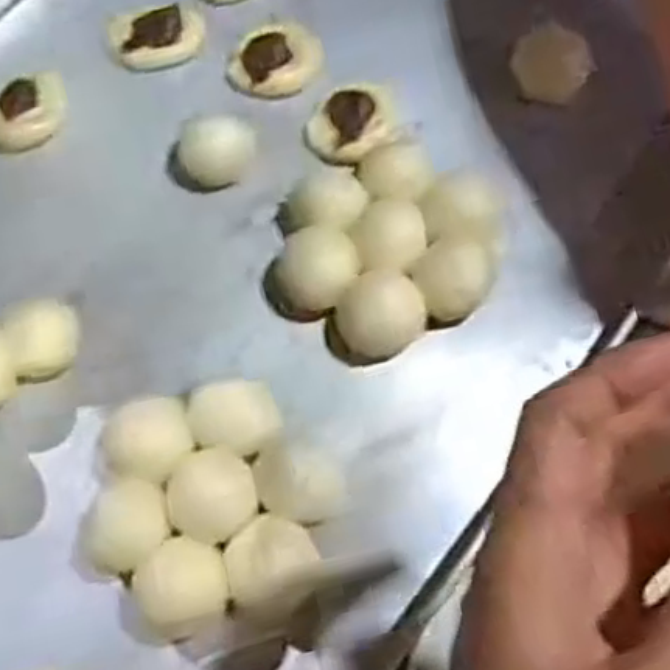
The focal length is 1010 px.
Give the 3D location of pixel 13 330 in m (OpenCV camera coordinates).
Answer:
(-0.169, -0.004, 0.542)

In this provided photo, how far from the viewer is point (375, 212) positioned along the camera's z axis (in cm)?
53.6

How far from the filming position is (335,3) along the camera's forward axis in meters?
0.703

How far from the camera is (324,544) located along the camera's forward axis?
0.486 metres

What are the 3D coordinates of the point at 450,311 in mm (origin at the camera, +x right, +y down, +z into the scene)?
(59, -13, 516)

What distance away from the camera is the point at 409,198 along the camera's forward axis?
54.0cm

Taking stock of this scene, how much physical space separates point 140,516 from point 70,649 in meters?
0.081

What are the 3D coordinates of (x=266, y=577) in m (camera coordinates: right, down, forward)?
(-0.030, 0.108, 0.467)

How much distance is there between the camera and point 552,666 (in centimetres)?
24.2

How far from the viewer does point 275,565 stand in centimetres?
46.7

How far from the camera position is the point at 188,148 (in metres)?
0.575

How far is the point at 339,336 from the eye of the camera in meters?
0.522

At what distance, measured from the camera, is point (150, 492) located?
0.489m
